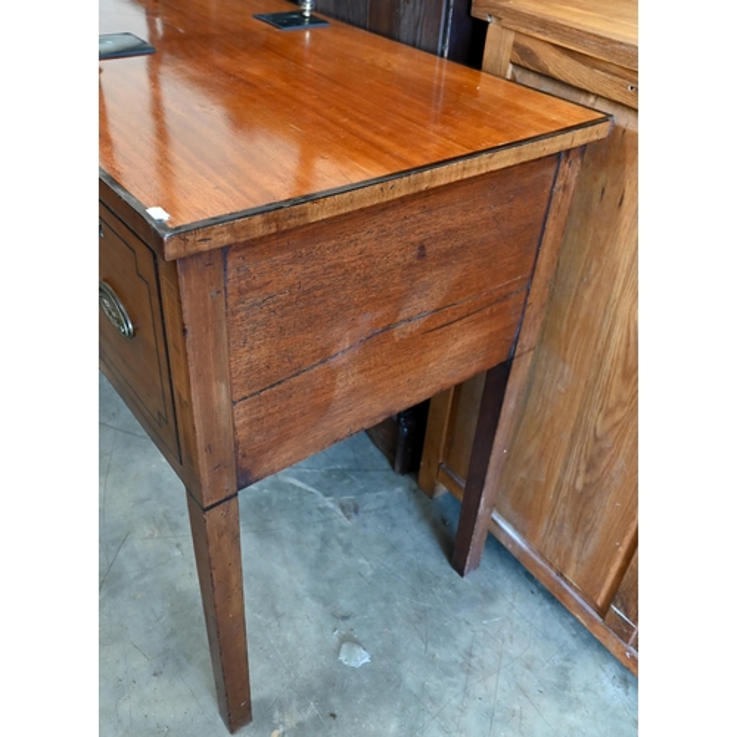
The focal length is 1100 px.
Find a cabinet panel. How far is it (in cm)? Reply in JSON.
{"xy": [146, 329], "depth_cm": 133.5}
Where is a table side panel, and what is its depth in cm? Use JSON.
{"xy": [376, 310], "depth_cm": 140.0}
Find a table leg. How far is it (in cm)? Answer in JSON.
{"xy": [223, 605], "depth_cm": 154.0}
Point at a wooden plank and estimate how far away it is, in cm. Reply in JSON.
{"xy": [587, 389], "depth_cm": 170.1}
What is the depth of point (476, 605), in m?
1.958
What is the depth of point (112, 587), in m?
1.950
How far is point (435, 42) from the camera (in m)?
1.660
